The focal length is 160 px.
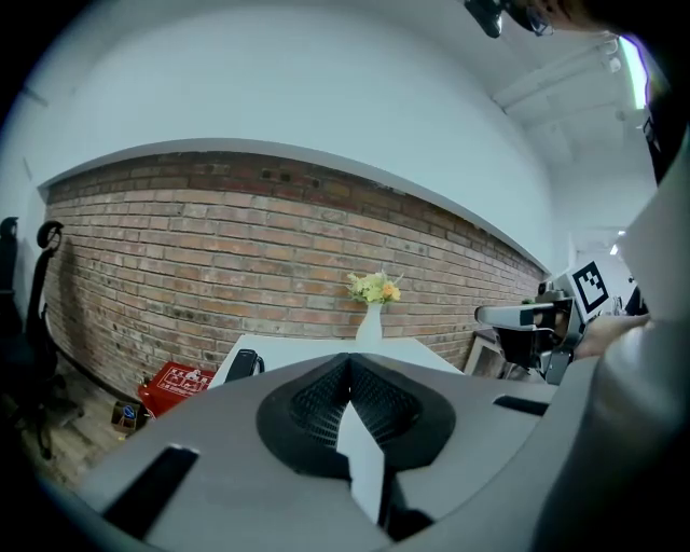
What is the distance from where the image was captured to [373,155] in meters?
0.475

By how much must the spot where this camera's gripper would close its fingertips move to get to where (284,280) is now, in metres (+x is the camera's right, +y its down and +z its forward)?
(-0.238, -0.033, 0.468)

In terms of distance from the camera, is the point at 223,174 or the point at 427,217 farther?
the point at 427,217

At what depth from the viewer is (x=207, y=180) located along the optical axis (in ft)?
1.471

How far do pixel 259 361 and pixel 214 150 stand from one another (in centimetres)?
72.6

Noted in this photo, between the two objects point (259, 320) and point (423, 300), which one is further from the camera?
point (423, 300)

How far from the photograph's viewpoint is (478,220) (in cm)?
69.8

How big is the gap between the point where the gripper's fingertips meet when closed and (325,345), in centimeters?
54.7

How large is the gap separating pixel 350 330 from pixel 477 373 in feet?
4.196

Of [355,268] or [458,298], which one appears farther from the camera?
[458,298]

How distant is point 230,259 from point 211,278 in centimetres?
10.4

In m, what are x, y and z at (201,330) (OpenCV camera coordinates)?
(-0.575, 0.219, 0.500)

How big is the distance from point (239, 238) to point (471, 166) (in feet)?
3.628

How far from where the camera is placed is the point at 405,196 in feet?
2.210

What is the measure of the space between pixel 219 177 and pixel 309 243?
43.8 centimetres

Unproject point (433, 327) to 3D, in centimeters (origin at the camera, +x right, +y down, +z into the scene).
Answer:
(48.2, 28.6, 81.2)

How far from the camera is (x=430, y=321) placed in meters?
0.799

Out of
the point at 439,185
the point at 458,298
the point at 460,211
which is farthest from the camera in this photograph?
the point at 458,298

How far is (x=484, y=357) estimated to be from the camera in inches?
40.26

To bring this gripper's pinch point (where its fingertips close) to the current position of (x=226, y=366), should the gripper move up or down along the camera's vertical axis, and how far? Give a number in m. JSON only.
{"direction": "down", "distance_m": 0.202}

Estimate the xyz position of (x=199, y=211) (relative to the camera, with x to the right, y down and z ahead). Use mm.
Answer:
(-541, -235, 458)

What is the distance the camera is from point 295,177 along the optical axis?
1.779 feet

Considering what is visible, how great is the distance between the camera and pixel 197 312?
0.492 m

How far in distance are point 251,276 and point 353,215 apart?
45.1 centimetres

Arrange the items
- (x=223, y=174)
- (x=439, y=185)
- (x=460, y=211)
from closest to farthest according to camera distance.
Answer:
(x=223, y=174) < (x=439, y=185) < (x=460, y=211)

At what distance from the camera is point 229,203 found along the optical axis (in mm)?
488

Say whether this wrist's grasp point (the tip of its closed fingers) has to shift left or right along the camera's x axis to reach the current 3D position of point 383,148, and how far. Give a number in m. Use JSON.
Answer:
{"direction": "right", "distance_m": 0.121}
